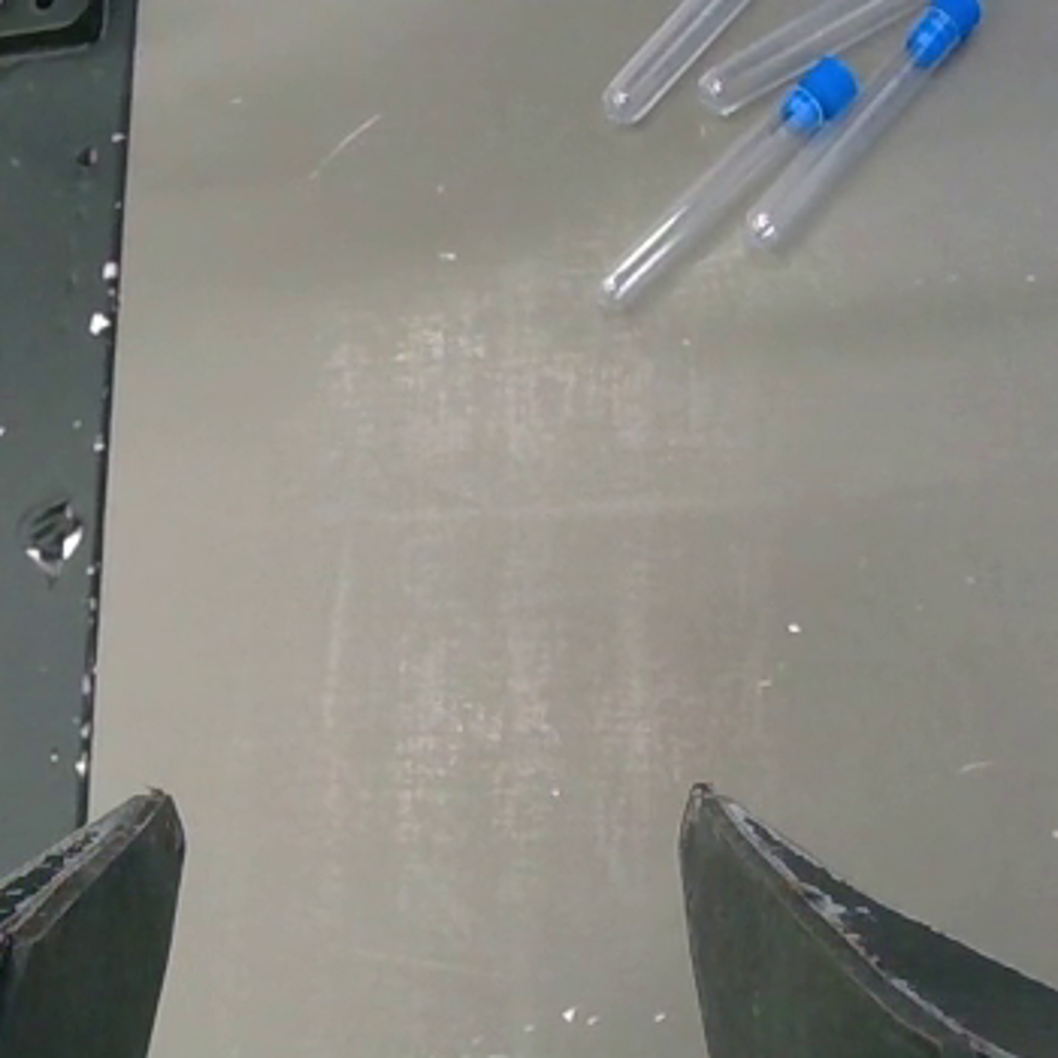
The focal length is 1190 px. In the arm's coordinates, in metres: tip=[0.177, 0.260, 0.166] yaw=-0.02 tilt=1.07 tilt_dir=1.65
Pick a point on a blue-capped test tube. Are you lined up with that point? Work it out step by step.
Blue-capped test tube: at (793, 204)
Going straight down, the gripper lands at: (546, 863)
Gap right in the picture ≈ 0.069 m
Gap up in the picture ≈ 0.174 m
Picture right, in the arm's axes = (cos(yaw), sin(yaw)) = (cos(-0.02), sin(-0.02)) = (1.000, -0.020)
Picture up, in the arm's axes = (-sin(yaw), cos(yaw)) = (0.020, 1.000)
Move = gap right × picture right + gap up × picture up = 0.069 × (1.000, -0.020) + 0.174 × (0.020, 1.000) = (0.072, 0.173) m
Goal = tip + move = (0.177, 0.260) + (0.072, 0.173) = (0.249, 0.433) m
Distance to move = √(0.072² + 0.173²) = 0.187 m
Lined up (within 0.02 m)? 0.187 ≥ 0.02, so no
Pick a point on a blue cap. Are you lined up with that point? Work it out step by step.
Blue cap: at (826, 92)
Going straight down, the gripper lands at: (546, 863)
Gap right in the picture ≈ 0.078 m
Gap up in the picture ≈ 0.201 m
Picture right, in the arm's axes = (cos(yaw), sin(yaw)) = (cos(-0.02), sin(-0.02)) = (1.000, -0.020)
Picture up, in the arm's axes = (-sin(yaw), cos(yaw)) = (0.020, 1.000)
Move = gap right × picture right + gap up × picture up = 0.078 × (1.000, -0.020) + 0.201 × (0.020, 1.000) = (0.082, 0.199) m
Goal = tip + move = (0.177, 0.260) + (0.082, 0.199) = (0.259, 0.459) m
Distance to move = √(0.082² + 0.199²) = 0.215 m
Lined up (within 0.02 m)? 0.215 ≥ 0.02, so no
